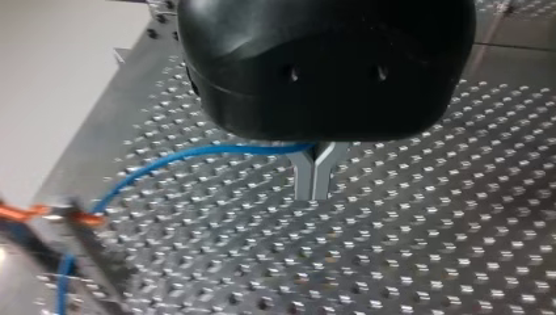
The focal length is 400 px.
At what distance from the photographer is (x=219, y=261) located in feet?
0.913

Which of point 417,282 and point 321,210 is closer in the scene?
point 417,282

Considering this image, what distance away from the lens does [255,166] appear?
33.2 centimetres

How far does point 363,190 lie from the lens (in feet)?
1.045

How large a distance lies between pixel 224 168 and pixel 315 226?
90 mm

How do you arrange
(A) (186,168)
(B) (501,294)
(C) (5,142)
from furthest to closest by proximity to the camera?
(C) (5,142), (A) (186,168), (B) (501,294)

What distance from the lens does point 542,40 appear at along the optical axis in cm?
44.7

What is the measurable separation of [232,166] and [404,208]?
14.2 cm

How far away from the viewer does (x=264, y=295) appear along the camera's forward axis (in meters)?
0.263

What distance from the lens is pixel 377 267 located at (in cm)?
27.7

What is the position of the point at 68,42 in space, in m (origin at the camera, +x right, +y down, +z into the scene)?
(-0.825, -0.491, 1.544)

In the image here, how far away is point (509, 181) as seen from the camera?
32.4cm

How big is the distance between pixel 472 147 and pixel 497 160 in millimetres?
22

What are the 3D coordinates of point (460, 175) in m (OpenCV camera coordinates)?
(0.146, 0.004, 0.327)

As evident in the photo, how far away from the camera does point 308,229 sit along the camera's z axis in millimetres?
295

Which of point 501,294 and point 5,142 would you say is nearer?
point 501,294

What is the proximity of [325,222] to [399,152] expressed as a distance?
3.80 inches
